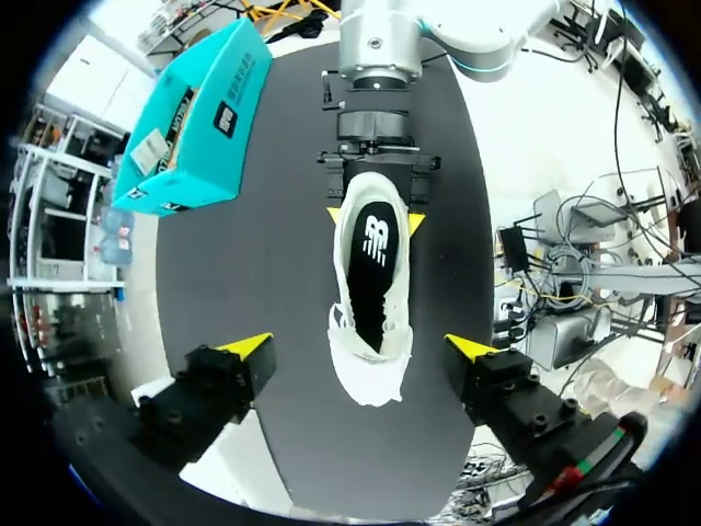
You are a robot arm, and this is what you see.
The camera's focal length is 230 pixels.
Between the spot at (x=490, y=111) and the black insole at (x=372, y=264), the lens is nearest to the black insole at (x=372, y=264).
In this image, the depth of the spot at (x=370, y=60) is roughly 6.8 inches.
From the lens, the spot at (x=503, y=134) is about 39.1 inches away.
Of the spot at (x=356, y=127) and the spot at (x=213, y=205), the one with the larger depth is the spot at (x=213, y=205).
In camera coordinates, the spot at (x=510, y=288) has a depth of 33.5 inches.
